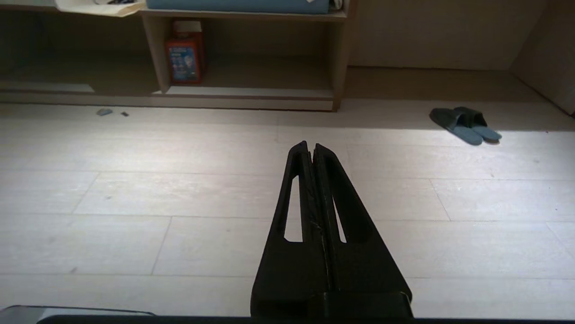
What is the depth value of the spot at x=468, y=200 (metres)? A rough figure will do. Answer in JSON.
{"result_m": 1.0}
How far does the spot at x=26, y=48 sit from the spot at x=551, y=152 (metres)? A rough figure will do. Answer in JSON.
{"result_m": 2.5}
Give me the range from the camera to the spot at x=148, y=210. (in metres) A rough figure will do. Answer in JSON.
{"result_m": 0.9}
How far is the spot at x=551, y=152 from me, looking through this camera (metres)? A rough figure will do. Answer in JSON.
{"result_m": 1.2}
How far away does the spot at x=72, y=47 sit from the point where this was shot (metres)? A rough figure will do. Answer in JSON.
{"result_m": 1.6}
